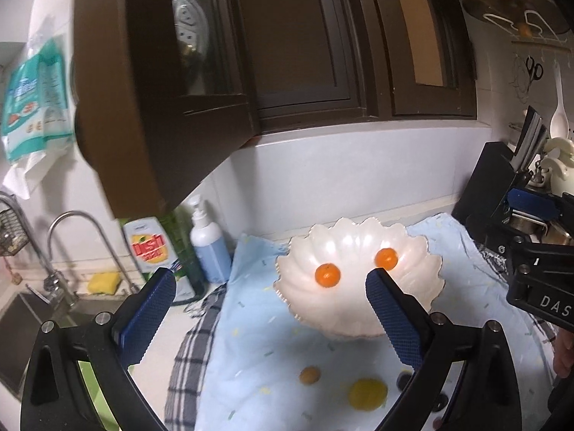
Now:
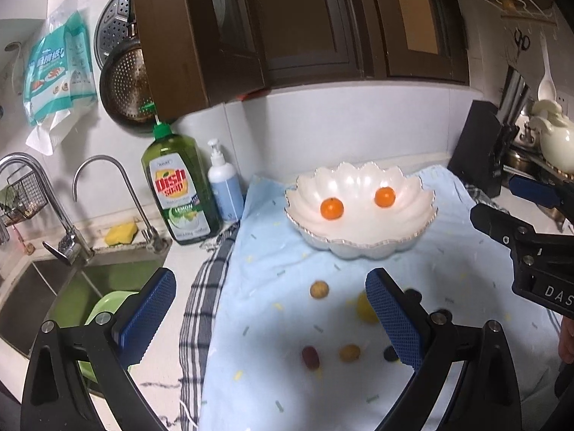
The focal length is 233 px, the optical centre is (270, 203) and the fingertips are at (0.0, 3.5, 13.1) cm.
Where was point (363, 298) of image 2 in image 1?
[354, 386]
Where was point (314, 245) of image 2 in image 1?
[306, 325]
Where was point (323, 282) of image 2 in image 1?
[314, 368]
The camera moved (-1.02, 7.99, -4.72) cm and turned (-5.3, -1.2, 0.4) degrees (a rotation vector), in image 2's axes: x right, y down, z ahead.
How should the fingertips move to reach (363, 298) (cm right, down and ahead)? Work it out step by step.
Same point in image 1: (354, 386)
Lens distortion: too large to triangulate
Estimated depth ~ 25.0 cm
Right of the camera ~ 11.2 cm
Down from the camera ~ 11.6 cm
From the fingertips = (right, down, depth) - fingertips = (11.2, 11.6, 25.0) - (0.0, 3.5, 13.1) = (11.2, 8.1, 11.9) cm
If I closed now, would that point be between the fingertips? no
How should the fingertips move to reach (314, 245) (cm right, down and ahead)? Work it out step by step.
Same point in image 1: (306, 325)
Lens distortion: too large to triangulate
Estimated depth ~ 36.4 cm
Right of the camera = (x - centre x) * depth / focal length = (314 - 270) * 36.4 / 233 = 6.9 cm
Down from the camera = (y - centre y) * depth / focal length = (245 - 203) * 36.4 / 233 = 6.6 cm
From the fingertips = (right, down, depth) - fingertips = (6.9, 6.6, 36.4) - (0.0, 3.5, 13.1) = (6.9, 3.1, 23.3) cm
If I closed now, would that point be between the fingertips? no
